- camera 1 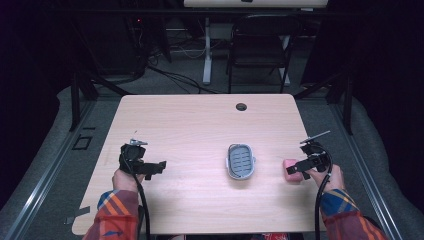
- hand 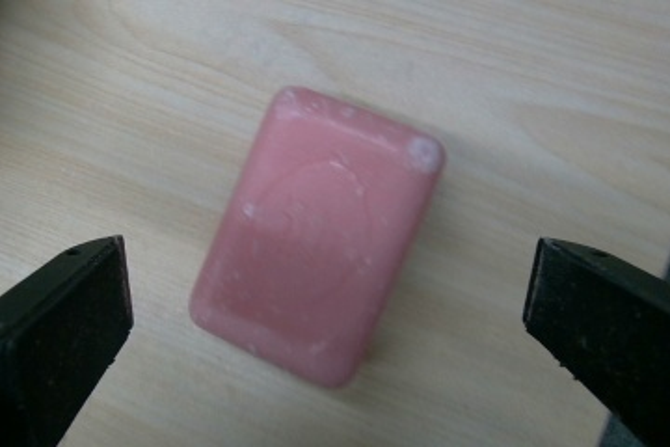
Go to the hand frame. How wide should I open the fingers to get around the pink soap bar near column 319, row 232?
about 5.0 cm

